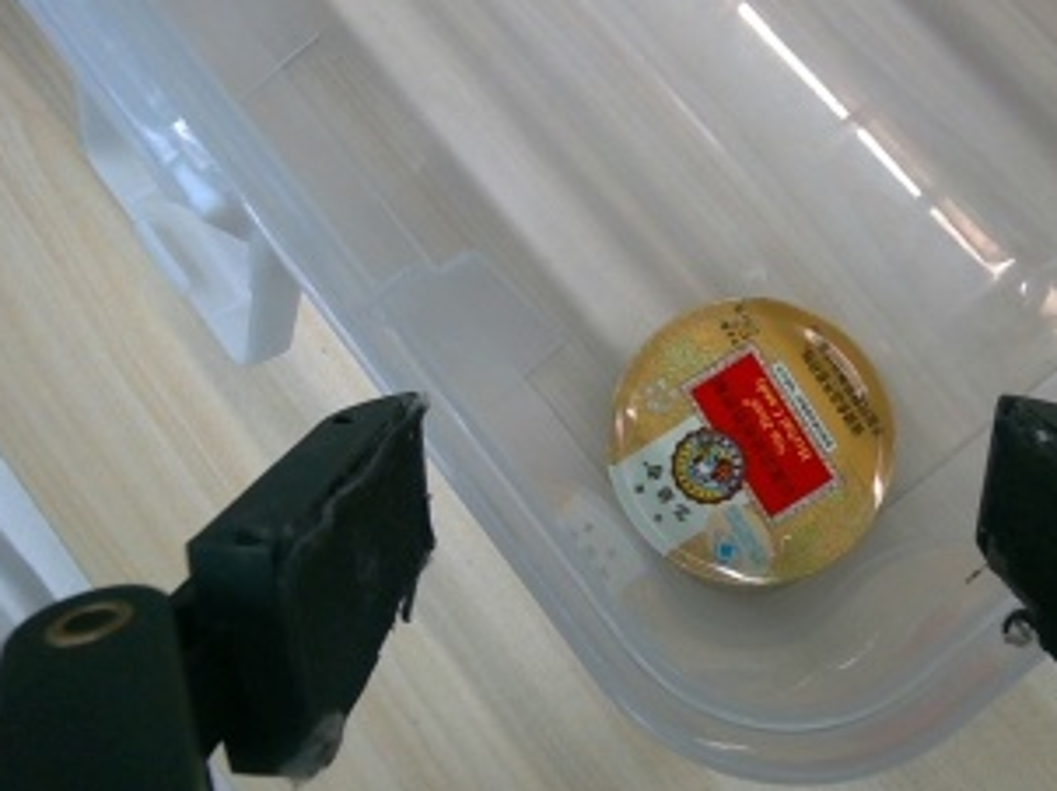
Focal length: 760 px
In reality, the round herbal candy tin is 65 mm wide.
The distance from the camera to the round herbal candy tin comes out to 179 mm.
